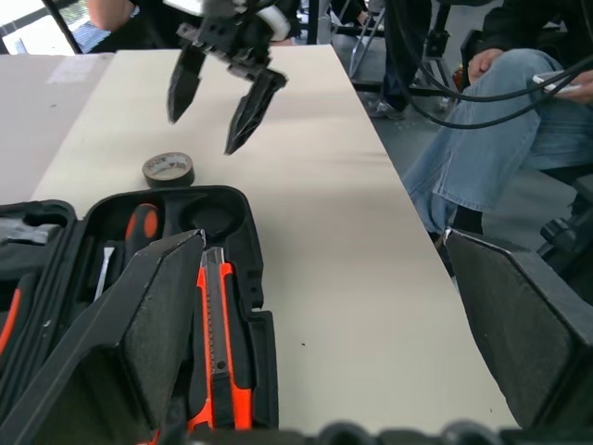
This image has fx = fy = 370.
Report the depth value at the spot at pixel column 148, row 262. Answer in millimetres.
Approx. 74 millimetres.
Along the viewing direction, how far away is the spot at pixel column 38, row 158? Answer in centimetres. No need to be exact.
Approx. 41 centimetres.
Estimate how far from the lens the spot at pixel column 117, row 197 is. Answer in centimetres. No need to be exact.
Approx. 32 centimetres.
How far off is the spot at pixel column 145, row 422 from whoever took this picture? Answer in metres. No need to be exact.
Approx. 0.07 metres.
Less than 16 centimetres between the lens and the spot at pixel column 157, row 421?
Yep.
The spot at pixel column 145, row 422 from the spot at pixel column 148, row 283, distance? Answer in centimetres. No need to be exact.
Approx. 3 centimetres.
